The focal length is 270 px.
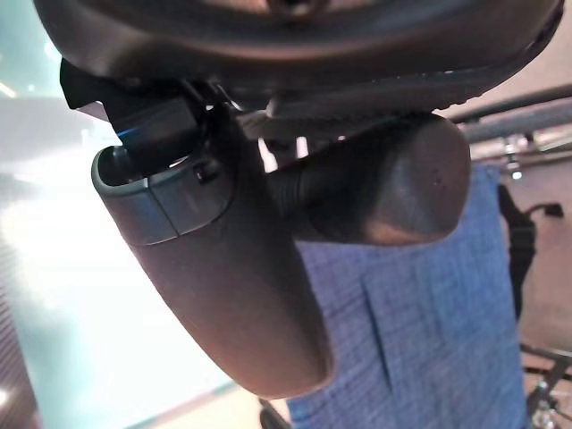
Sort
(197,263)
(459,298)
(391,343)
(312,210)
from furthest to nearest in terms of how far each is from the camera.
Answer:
1. (459,298)
2. (391,343)
3. (312,210)
4. (197,263)

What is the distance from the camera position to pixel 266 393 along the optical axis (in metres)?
0.085

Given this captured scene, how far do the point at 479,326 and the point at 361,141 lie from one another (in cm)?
43.2

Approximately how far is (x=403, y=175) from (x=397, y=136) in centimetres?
1.1

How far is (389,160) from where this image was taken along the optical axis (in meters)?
0.069

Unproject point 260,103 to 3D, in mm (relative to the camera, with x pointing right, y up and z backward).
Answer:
(-5, 27, -60)

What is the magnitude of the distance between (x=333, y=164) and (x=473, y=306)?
0.415 meters

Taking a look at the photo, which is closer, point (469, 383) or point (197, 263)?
point (197, 263)

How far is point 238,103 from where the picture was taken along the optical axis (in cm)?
6.2

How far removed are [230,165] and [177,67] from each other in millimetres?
21

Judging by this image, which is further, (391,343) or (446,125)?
(391,343)

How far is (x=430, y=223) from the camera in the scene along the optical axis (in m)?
0.070

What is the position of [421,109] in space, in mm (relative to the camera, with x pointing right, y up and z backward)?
(32, 27, -65)

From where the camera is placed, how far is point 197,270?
0.216 feet

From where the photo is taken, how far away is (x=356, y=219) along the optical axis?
7.5 centimetres

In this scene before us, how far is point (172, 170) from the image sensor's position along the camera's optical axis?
0.057 m

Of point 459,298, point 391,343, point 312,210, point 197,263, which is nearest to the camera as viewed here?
point 197,263

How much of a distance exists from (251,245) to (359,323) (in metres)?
0.242

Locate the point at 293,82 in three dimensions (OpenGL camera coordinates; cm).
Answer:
(0.2, 2.6, -5.1)

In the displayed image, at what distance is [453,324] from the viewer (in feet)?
1.156

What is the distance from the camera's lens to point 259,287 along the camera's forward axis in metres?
0.069

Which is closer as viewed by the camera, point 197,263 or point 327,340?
point 197,263

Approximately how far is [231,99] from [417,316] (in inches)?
13.26
